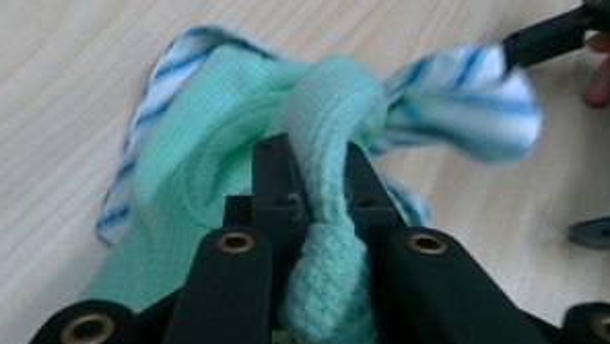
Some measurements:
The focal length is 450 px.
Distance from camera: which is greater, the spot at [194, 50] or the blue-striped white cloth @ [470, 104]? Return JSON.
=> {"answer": "spot at [194, 50]"}
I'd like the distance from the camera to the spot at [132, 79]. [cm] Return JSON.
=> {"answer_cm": 18}
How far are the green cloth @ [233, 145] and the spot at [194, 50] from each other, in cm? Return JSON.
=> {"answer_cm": 6}
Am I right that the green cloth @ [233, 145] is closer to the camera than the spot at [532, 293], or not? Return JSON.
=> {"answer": true}
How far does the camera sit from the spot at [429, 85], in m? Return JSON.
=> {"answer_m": 0.13}
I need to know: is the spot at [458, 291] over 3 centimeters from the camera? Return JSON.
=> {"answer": true}
